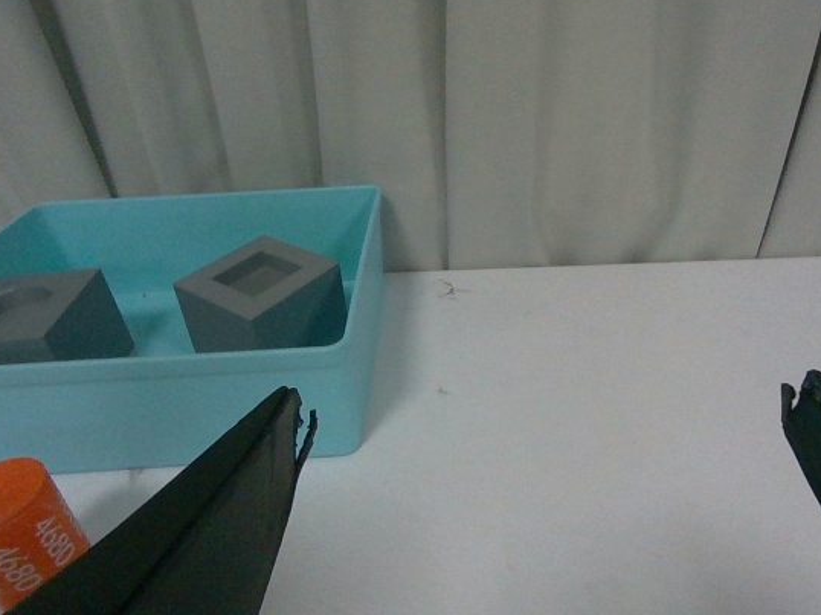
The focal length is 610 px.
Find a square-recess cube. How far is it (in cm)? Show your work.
Position in the image: (266, 295)
Opposite edges: (178, 297), (342, 288)
Apparent span = √((342 − 178)² + (297 − 288)²) = 164 px
Physical span ≈ 12.3 cm
Depth = focal length × physical span / apparent span = 610 × 12.3 / 164 = 45.8 cm
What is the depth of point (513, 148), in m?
0.545
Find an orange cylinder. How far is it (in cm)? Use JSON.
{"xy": [32, 534], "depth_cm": 30.5}
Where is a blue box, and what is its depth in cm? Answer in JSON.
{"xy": [151, 408], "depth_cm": 38.2}
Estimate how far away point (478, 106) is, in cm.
51.7
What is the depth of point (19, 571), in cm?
30.7
